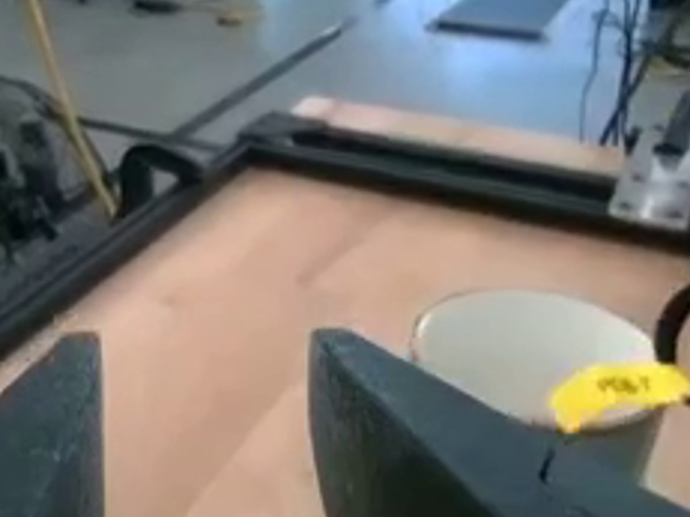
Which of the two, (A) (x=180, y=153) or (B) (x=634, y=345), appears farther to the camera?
(A) (x=180, y=153)

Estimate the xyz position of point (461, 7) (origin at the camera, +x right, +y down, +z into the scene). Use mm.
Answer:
(502, -1138, 4541)

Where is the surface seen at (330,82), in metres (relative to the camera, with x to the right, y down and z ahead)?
(-0.068, -0.671, 3.732)

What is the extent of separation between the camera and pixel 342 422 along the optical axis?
98mm

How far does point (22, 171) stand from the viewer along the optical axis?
186.0 cm

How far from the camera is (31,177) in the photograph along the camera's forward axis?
187.7 cm

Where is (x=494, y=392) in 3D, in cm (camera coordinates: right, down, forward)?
(5.1, 4.8, 38.0)

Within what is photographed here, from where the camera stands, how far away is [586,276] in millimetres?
701

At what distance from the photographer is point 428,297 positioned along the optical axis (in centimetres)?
66.6

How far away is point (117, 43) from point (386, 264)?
145.44 inches

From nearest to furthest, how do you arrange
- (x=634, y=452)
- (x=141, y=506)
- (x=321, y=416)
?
(x=321, y=416), (x=634, y=452), (x=141, y=506)

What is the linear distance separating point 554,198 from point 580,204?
0.019 meters

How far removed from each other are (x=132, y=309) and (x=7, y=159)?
134.6 centimetres

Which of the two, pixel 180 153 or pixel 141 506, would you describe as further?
pixel 180 153

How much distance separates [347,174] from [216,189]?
0.108 m

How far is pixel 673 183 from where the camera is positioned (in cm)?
77.8

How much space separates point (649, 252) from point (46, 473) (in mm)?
703

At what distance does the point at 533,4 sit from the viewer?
14.991 feet

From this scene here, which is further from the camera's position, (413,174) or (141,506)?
(413,174)

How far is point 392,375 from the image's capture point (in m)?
0.097

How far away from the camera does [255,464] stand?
511mm

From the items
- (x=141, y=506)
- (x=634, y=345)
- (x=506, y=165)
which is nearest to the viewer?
(x=634, y=345)

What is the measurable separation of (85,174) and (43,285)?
1416 millimetres
